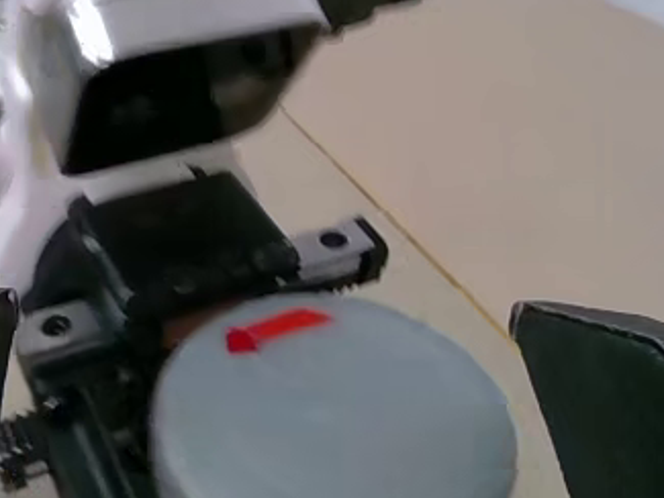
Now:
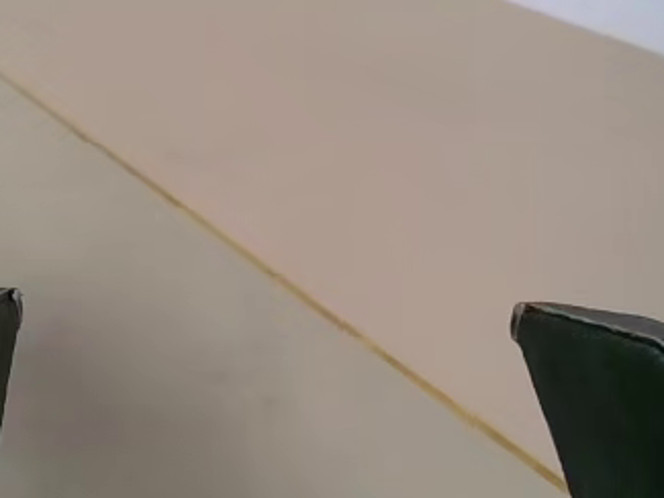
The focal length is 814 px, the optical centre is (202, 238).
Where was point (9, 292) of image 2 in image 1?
on the gripper
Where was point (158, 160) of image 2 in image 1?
[463, 259]
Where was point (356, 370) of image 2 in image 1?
out of view
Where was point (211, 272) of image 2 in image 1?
[519, 408]
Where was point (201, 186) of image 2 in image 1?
[509, 300]
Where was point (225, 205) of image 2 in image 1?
hidden
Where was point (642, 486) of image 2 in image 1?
on the gripper
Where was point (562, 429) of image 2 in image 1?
on the gripper
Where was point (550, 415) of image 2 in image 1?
on the gripper
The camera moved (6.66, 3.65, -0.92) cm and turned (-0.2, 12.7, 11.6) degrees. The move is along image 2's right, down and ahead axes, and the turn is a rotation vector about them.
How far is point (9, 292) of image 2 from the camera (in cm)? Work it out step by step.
In image 1: it moves with the camera, so can't triangulate
Estimated depth ≈ 10.4 cm
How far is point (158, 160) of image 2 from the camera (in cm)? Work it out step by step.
In image 1: (463, 259)
Lens distortion: small
Corrected for the turn = (463, 259) rotated by (0.2, -12.7, -11.6) degrees = (274, 222)
Parallax in x = 274 - 158 = 116 px
Pixels from centre = 274 - 202 = 72 px
Depth = (focal length · move right - pixels from centre · move ahead) / parallax = (814 · 6.66 - 72 · (-0.92)) / 116 = (5421.24 - (-66.24)) / 116 = 5487.48 / 116 = 47.3 cm
